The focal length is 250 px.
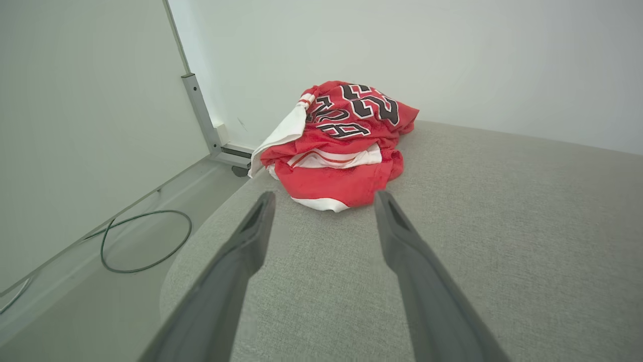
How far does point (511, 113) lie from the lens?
1.862ft

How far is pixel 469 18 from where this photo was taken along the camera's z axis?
1.659ft

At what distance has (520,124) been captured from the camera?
57.2cm

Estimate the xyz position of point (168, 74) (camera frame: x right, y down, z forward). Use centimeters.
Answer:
(-48.3, -37.2, 75.3)

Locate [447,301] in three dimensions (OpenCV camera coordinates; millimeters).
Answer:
(35, 30, 65)

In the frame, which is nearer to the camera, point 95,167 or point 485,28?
point 485,28

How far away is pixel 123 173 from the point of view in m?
0.712

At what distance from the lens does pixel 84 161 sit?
61.8 centimetres

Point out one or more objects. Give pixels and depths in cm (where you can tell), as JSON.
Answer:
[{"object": "metal frame leg", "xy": [201, 116], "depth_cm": 87.6}, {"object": "dark looped cable", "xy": [145, 242]}]

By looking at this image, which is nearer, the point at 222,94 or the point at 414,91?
the point at 414,91

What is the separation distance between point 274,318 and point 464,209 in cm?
24.4

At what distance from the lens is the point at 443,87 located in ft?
1.966

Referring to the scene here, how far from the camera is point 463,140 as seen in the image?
414 millimetres

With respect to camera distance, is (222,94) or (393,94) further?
(222,94)

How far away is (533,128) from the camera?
563 mm

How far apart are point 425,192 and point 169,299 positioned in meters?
0.319

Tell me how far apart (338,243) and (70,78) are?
76.2 centimetres

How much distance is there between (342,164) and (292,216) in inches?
3.90
